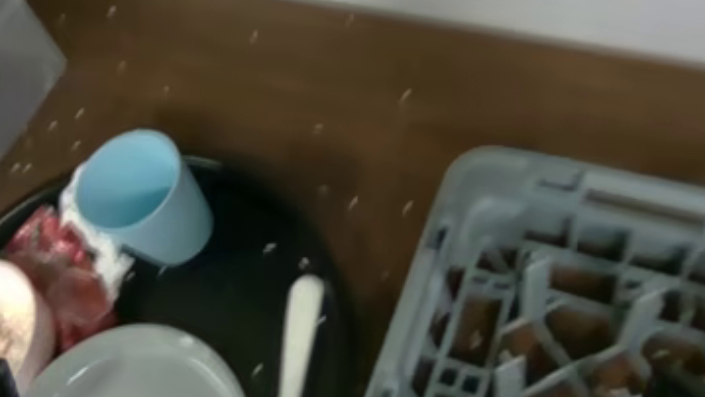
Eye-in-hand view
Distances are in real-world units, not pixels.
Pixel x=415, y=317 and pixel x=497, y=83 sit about 248mm from each other.
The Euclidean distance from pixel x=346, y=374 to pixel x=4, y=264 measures 263mm.
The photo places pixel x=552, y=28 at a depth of 513mm.
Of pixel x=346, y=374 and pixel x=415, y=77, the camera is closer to pixel x=346, y=374.
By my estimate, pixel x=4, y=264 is 457mm from the camera.
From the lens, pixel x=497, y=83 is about 507mm away.
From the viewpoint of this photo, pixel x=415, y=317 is 328mm away.
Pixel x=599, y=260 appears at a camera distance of 403mm.
